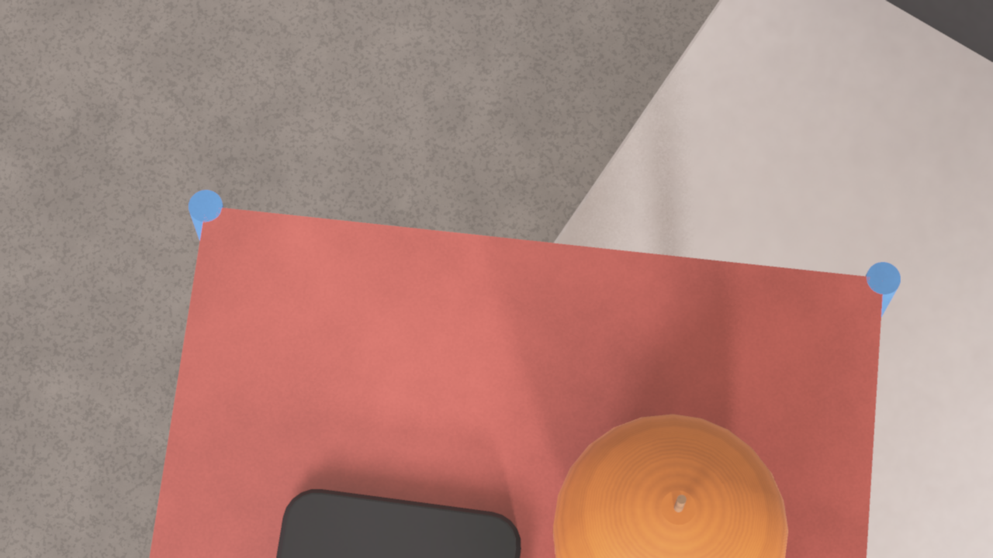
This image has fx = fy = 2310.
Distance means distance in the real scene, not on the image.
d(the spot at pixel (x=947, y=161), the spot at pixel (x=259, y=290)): 2.6 ft
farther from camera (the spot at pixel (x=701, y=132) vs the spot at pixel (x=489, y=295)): the spot at pixel (x=701, y=132)
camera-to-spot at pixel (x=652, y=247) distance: 4.5 ft
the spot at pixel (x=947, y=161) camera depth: 4.6 ft
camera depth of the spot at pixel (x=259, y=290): 2.3 ft
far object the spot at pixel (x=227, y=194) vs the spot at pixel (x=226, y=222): the spot at pixel (x=227, y=194)
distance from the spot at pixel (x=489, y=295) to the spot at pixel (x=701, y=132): 2.4 ft
